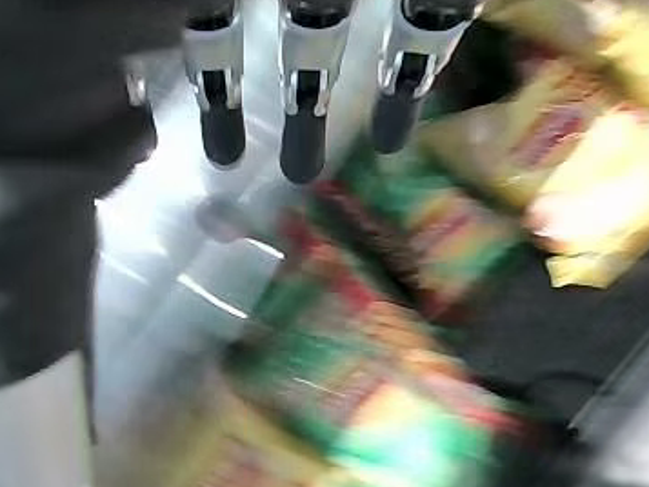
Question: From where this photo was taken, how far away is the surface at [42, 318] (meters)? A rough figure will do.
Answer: 0.06 meters

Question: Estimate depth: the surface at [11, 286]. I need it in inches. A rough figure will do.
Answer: 2 inches

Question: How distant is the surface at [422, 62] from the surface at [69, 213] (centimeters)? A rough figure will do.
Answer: 12 centimeters

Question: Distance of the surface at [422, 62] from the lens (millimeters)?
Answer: 163 millimeters

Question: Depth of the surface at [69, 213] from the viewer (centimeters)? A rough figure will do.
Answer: 6 centimeters

